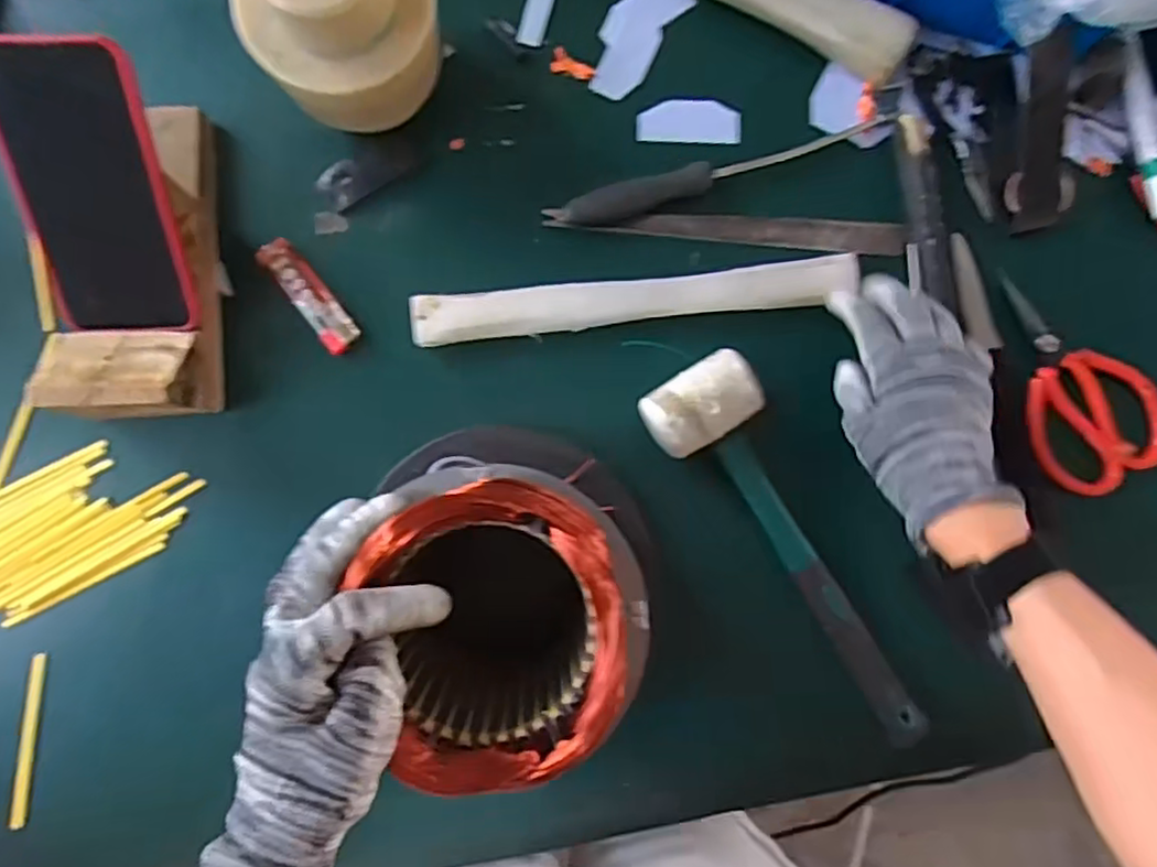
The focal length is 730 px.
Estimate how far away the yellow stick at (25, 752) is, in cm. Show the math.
Endpoints: (39, 652), (16, 830)
Real size: about 11.6 cm
Apparent size = sqrt((39 - 16)^2 + (830 - 652)^2) = 179 px
Distance = focal length * real size / apparent size = 730 * 11.6 / 179 = 47.3 cm
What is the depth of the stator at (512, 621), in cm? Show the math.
Endpoints: (496, 426), (496, 794)
Real size: about 20.4 cm
Apparent size = 794 - 426 = 368 px
Distance = focal length * real size / apparent size = 730 * 20.4 / 368 = 40.5 cm
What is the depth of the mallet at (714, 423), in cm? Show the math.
Endpoints: (683, 370), (909, 746)
Real size: about 28.9 cm
Apparent size = sqrt((909 - 683)^2 + (746 - 370)^2) = 439 px
Distance = focal length * real size / apparent size = 730 * 28.9 / 439 = 48.1 cm
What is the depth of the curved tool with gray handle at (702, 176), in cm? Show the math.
Endpoints: (542, 211), (888, 123)
Real size: about 24.6 cm
Apparent size = sqrt((888 - 542)^2 + (211 - 123)^2) = 357 px
Distance = focal length * real size / apparent size = 730 * 24.6 / 357 = 50.3 cm
